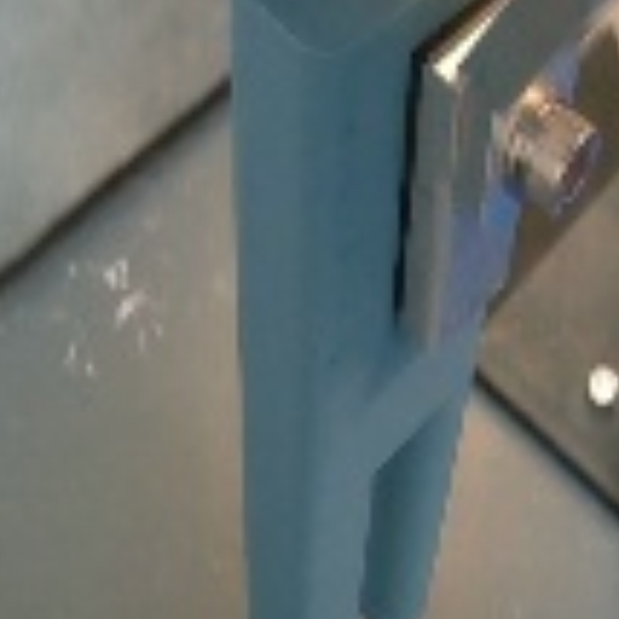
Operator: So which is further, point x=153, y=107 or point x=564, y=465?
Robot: point x=153, y=107
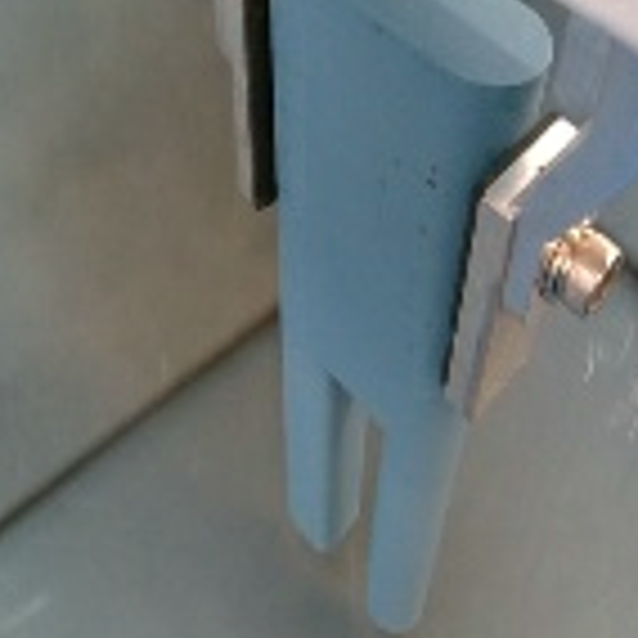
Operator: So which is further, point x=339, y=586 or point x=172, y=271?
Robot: point x=172, y=271
